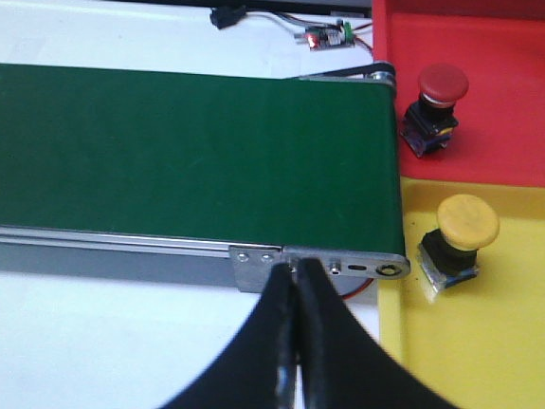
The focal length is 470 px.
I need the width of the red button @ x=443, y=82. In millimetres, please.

36 mm.

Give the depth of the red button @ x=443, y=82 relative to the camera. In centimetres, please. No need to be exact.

36 cm.

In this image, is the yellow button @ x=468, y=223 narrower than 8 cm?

Yes.

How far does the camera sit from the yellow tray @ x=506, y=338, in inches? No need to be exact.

13 in.

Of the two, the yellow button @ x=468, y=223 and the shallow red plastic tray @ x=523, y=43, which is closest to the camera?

The yellow button.

